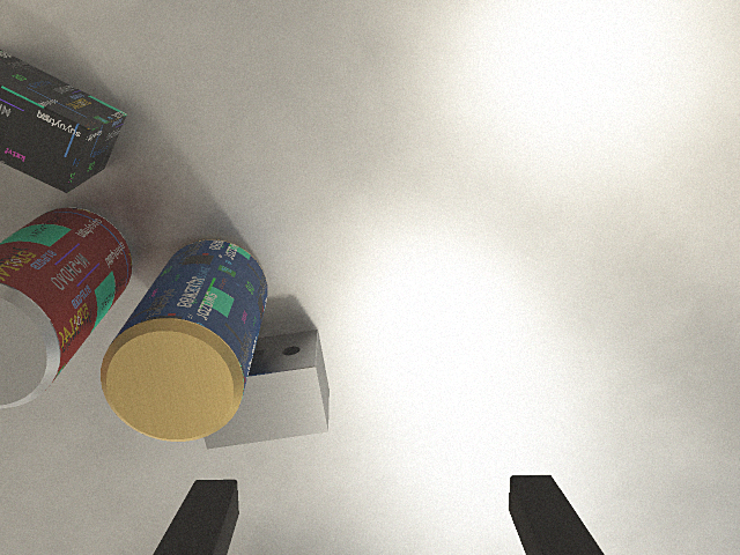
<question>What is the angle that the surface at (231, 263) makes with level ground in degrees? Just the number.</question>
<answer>90</answer>
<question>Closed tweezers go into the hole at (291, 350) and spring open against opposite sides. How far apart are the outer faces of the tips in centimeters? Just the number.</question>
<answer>1</answer>
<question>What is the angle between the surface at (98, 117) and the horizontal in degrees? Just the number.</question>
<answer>90</answer>
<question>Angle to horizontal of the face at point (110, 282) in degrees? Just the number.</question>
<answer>90</answer>
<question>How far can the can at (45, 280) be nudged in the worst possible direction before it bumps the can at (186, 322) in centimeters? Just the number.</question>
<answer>2</answer>
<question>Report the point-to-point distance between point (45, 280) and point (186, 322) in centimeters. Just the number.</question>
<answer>7</answer>
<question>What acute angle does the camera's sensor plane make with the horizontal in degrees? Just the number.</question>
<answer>22</answer>
